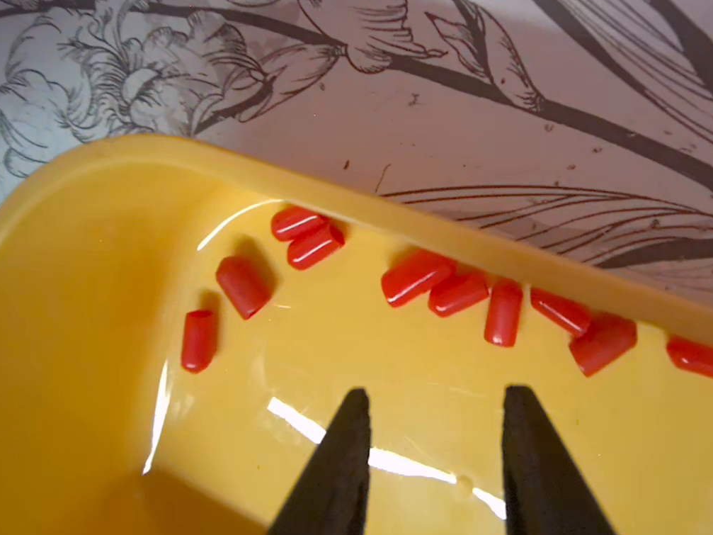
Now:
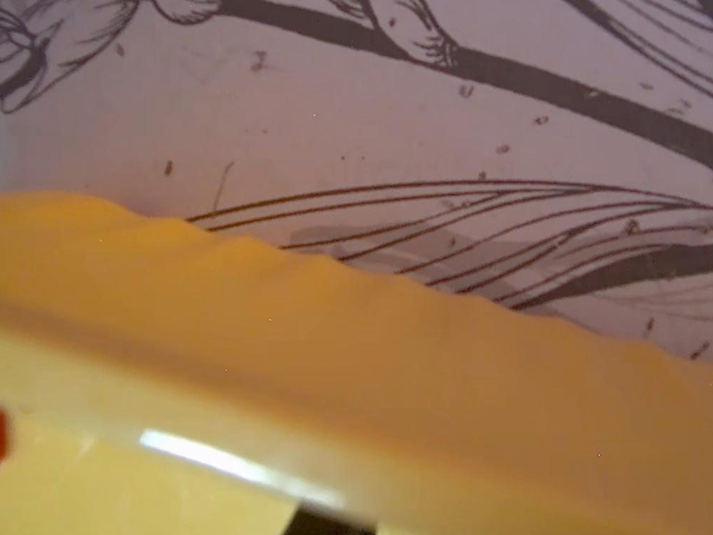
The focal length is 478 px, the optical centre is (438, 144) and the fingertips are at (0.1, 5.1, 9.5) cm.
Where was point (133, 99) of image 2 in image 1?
[327, 119]
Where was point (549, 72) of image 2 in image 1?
[603, 119]
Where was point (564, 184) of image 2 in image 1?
[610, 192]
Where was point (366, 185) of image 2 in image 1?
[478, 185]
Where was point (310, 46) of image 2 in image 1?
[448, 92]
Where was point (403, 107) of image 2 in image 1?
[506, 135]
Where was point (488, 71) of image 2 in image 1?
[563, 116]
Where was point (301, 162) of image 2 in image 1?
[436, 167]
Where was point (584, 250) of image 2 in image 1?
[622, 237]
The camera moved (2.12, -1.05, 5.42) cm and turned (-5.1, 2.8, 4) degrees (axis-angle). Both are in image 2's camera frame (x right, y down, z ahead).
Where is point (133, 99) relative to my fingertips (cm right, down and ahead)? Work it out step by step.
Same point in image 1: (327, 119)
Lens distortion: small
With the camera's turn undone = (327, 119) rotated by (5.1, -2.8, -4) degrees = (298, 84)
Parallax in x = 298 − 133 = 165 px
Pixels from centre = 298 − 438 = -140 px
Depth = (focal length × move right − pixels from centre × move ahead) / parallax = (478 × 2.12 − (-140) × 5.42) / 165 = (1013.36 − (-758.8)) / 165 = 1772.16 / 165 = 10.7 cm
Right of the camera = (x − centre x) × depth / focal length = (133 − 438) × 10.7 / 478 = -6.8 cm
Down from the camera = (y − centre y) × depth / focal length = (99 − 144) × 10.7 / 478 = -1.0 cm
Offset = (right, down, depth) − fingertips = (-6.8, -1.0, 10.7) − (0.1, 5.1, 9.5) = (-6.9, -6.1, 1.2) cm
Is that point where the fingertips would close? no
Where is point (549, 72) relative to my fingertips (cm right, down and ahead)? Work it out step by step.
Same point in image 1: (603, 119)
Lens distortion: small
With the camera's turn undone = (603, 119) rotated by (5.1, -2.8, -4) degrees = (575, 66)
Parallax in x = 575 − 549 = 26 px
Pixels from centre = 575 − 438 = 137 px
Depth = (focal length × move right − pixels from centre × move ahead) / parallax = (478 × 2.12 − 137 × 5.42) / 26 = (1013.36 − 742.54) / 26 = 270.82 / 26 = 10.4 cm
Right of the camera = (x − centre x) × depth / focal length = (549 − 438) × 10.4 / 478 = 2.4 cm
Down from the camera = (y − centre y) × depth / focal length = (72 − 144) × 10.4 / 478 = -1.6 cm
Offset = (right, down, depth) − fingertips = (2.4, -1.6, 10.4) − (0.1, 5.1, 9.5) = (2.3, -6.7, 0.9) cm
Is that point where the fingertips would close? no
